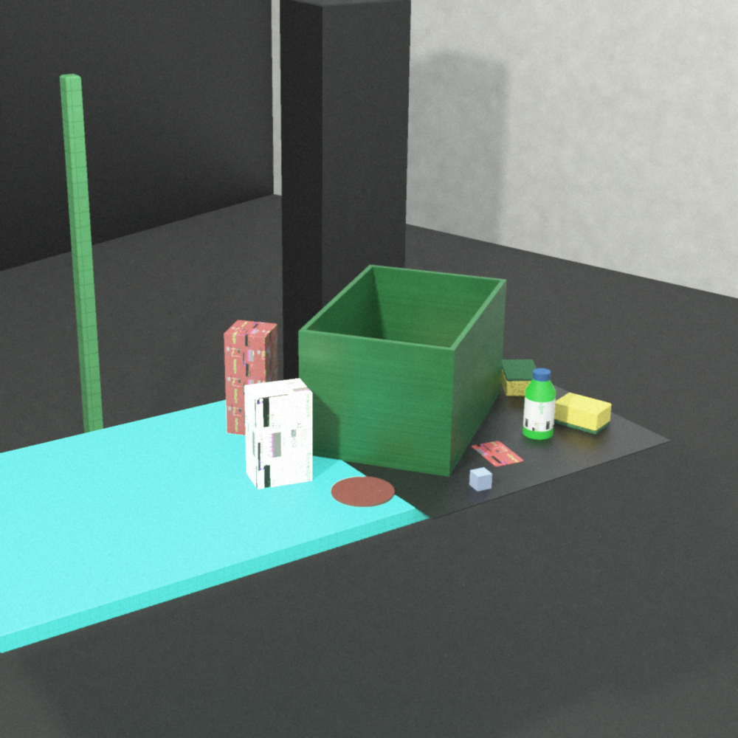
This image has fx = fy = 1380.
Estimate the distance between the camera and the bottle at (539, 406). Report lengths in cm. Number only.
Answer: 236
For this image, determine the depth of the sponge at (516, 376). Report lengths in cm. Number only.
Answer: 256
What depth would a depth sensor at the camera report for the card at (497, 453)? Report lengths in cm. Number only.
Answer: 233
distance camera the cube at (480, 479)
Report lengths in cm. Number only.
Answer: 219
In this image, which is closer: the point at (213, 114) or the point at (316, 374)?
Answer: point at (316, 374)
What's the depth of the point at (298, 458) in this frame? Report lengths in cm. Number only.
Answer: 220
